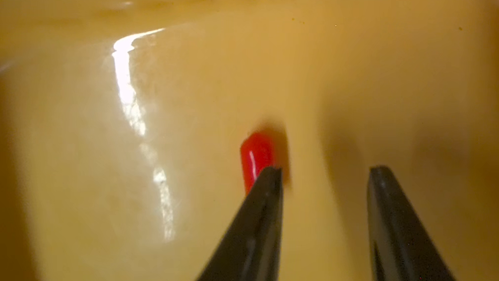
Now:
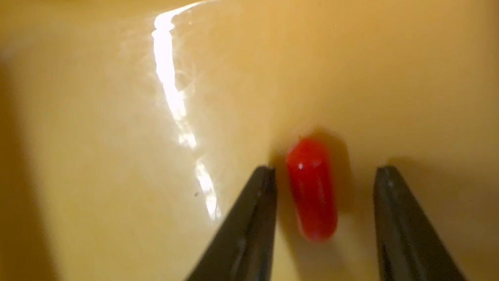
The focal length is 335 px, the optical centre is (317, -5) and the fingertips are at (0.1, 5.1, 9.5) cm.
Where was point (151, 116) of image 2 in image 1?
[127, 118]
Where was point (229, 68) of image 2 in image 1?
[193, 79]
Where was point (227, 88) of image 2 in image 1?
[191, 95]
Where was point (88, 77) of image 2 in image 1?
[74, 86]
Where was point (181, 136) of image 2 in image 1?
[152, 134]
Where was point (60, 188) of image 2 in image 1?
[43, 180]
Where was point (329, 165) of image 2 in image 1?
[270, 153]
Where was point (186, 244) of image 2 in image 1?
[151, 225]
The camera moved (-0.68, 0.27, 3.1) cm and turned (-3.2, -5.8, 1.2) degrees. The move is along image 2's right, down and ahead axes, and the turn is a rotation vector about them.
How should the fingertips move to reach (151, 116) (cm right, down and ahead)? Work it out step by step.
Match in image 1: (127, 118)
Lens distortion: small, but non-square pixels can throw off triangulation
Depth: about 9.7 cm
Right of the camera: about -4.8 cm
Down from the camera: about 3.3 cm
Offset = (right, down, depth) - fingertips = (-4.8, 3.3, 9.7) - (0.1, 5.1, 9.5) = (-4.9, -1.8, 0.2) cm
Between the fingers? maybe
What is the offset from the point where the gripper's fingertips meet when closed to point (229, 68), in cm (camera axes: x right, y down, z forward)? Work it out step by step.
Match in image 1: (193, 79)
Lens distortion: small
Corrected for the turn = (193, 79) rotated by (3.2, 5.8, -1.2) degrees = (233, 59)
Shift in y = 59 - 68 = -9 px, too small to triangulate
Depth: about 9.5 cm
Right of the camera: about -2.5 cm
Down from the camera: about 1.9 cm
Offset = (right, down, depth) - fingertips = (-2.5, 1.9, 9.5) - (0.1, 5.1, 9.5) = (-2.6, -3.2, 0.0) cm
Between the fingers? no
